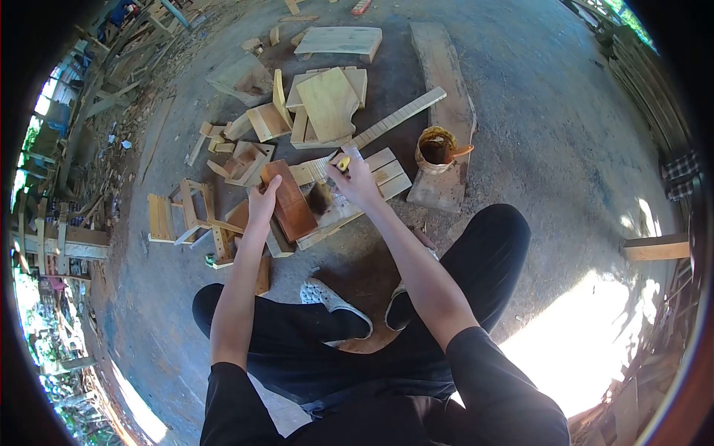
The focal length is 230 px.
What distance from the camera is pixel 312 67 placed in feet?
2.820

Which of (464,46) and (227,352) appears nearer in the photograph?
(227,352)

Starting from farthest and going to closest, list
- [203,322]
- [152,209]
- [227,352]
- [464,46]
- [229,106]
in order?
1. [229,106]
2. [464,46]
3. [152,209]
4. [203,322]
5. [227,352]

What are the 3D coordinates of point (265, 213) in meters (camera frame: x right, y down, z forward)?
(-0.197, -0.038, 0.460)

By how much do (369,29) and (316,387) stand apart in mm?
1305

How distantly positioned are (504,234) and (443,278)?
129 mm

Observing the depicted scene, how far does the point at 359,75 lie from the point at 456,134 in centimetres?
42.9

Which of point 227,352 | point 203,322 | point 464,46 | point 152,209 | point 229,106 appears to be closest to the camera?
point 227,352

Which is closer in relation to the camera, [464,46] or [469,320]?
[469,320]

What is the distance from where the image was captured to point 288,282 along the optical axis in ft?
2.651

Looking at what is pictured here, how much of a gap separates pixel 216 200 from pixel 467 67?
1289 mm

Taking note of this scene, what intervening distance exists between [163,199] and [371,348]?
105.8 centimetres

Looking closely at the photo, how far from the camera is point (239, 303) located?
373 mm

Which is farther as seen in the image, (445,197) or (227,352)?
(445,197)

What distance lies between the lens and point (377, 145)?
0.778 m

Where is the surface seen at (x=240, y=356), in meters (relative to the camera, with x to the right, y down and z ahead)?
(-0.211, 0.226, 0.325)

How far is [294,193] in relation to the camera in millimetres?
530

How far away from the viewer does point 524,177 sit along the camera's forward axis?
70.6 centimetres

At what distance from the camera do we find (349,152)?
67.5 centimetres

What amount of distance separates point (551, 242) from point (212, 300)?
1.156 metres

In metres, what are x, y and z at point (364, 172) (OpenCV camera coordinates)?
(0.013, -0.116, 0.448)

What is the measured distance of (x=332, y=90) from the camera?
0.740m

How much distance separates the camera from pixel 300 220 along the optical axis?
1.718 feet
